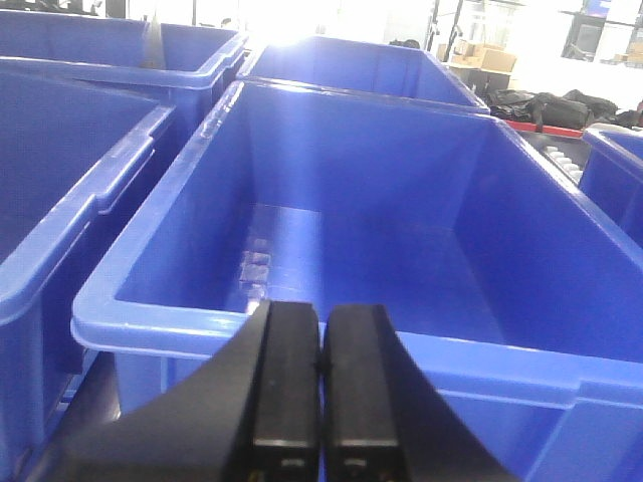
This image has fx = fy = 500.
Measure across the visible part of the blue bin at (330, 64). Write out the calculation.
Real size ≈ 34.7 cm
Opposite edges: (251, 53), (461, 83)
Size in the image = √((461 − 251)² + (83 − 53)²) = 212 px
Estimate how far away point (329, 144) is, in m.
0.658
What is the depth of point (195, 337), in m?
0.228
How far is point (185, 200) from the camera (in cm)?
36.7
